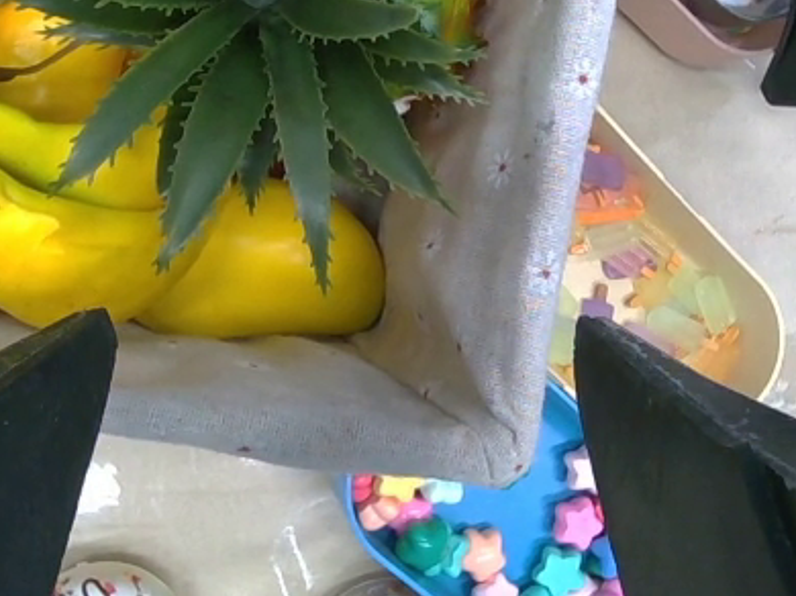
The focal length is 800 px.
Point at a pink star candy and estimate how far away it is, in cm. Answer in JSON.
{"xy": [578, 523], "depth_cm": 36.4}
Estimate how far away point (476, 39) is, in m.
0.230
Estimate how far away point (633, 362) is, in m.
0.117
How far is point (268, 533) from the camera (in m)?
0.347
